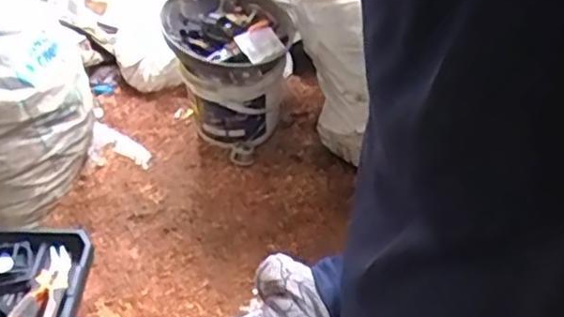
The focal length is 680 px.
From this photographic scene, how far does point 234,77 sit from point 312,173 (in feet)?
0.875

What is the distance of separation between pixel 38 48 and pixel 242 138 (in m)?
0.408

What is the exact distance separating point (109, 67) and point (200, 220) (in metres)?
0.604

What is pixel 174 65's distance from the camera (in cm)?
144.6

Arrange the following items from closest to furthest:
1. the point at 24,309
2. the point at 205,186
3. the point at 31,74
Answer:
the point at 24,309 < the point at 31,74 < the point at 205,186

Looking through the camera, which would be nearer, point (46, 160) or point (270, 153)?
point (46, 160)

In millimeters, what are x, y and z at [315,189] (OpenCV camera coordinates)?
(62, 57, 1246)

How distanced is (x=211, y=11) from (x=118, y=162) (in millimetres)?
349

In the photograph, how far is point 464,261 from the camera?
0.929ft

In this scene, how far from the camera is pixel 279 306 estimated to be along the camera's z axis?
1.589 ft

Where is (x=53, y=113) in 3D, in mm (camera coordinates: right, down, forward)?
(-399, -78, 1155)

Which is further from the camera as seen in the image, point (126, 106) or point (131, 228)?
point (126, 106)

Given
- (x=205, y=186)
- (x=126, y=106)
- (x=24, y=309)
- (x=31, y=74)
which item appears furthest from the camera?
(x=126, y=106)

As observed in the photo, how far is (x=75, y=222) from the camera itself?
1.230 m

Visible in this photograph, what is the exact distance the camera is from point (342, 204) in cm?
122.3

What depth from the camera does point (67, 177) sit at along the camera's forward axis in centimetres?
125.8

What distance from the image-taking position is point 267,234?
45.71 inches

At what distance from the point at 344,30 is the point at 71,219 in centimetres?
60.3

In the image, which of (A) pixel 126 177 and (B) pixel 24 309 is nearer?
(B) pixel 24 309

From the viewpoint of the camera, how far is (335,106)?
1172 millimetres

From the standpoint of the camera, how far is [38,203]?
122.4 cm

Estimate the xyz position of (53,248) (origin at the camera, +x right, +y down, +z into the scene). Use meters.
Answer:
(-0.355, 0.140, 1.038)

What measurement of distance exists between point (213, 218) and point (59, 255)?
276 mm
